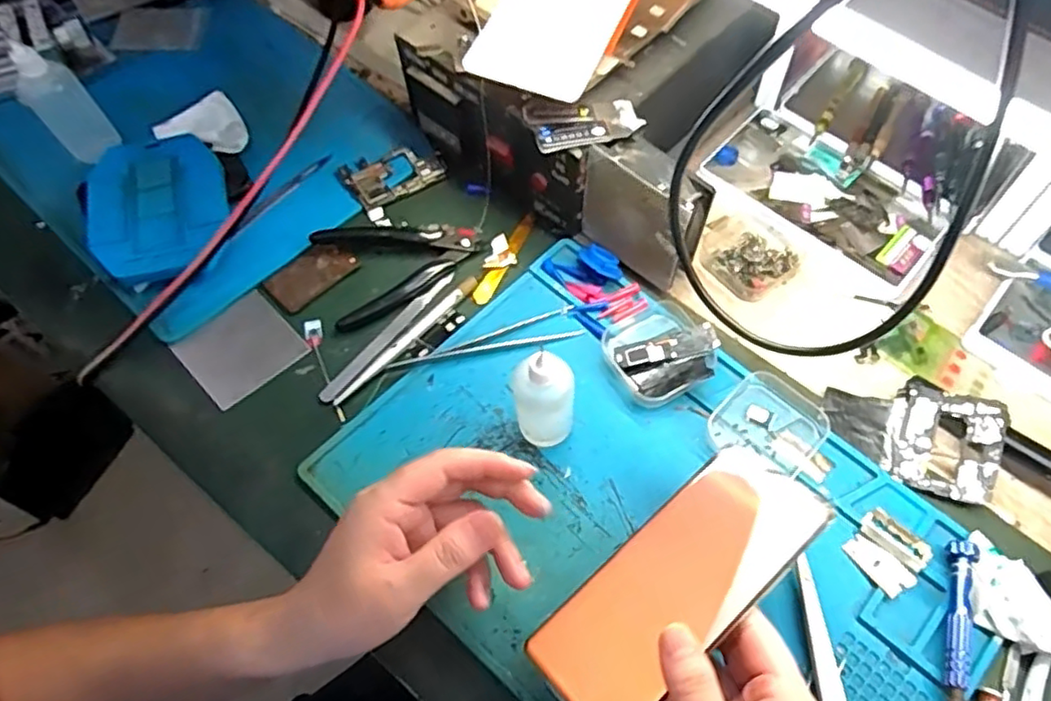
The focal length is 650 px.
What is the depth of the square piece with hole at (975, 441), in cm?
41.7
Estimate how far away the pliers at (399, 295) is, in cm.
46.4
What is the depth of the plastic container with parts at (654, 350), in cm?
43.6
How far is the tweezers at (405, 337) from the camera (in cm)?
44.4
